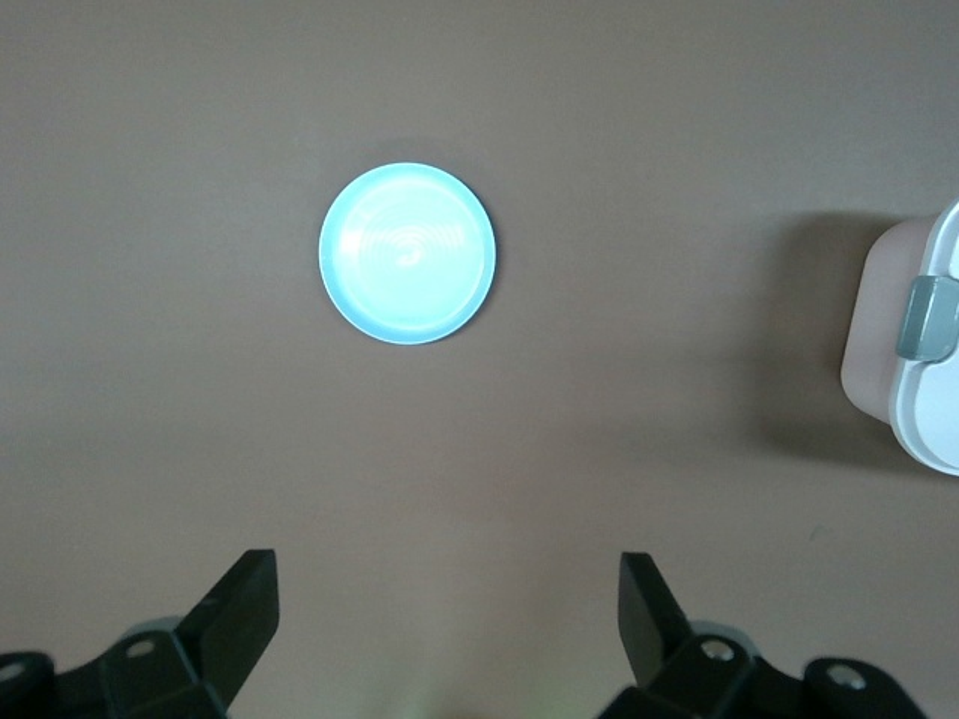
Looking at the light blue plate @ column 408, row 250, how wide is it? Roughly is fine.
19 cm
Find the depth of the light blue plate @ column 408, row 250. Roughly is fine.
61 cm
